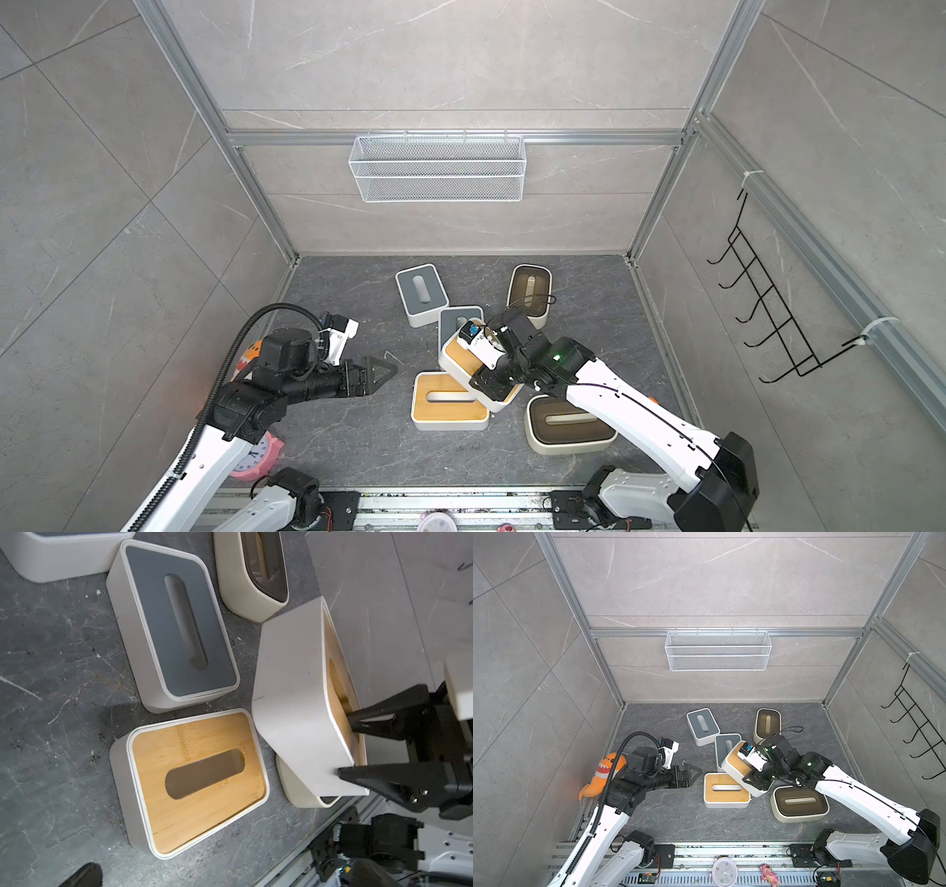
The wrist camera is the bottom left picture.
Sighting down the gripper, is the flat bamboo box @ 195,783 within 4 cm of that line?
No
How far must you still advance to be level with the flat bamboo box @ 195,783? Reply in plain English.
16.6 cm forward.
